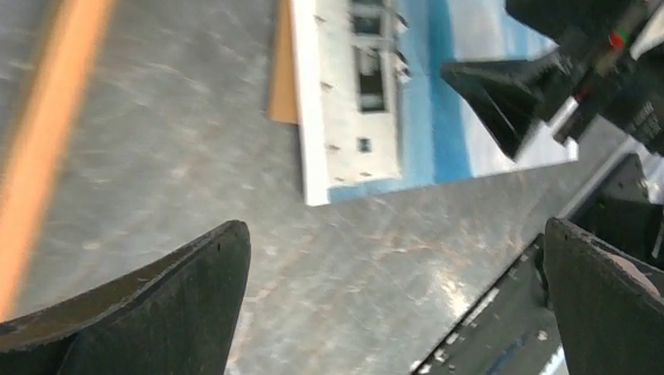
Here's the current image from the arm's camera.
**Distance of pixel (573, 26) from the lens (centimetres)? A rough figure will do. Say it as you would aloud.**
thirty-two centimetres

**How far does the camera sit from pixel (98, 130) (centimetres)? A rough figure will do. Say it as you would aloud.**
twenty-seven centimetres

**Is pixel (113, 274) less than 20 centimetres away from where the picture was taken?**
no

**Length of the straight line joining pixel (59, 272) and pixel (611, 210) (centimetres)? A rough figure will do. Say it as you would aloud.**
forty-five centimetres

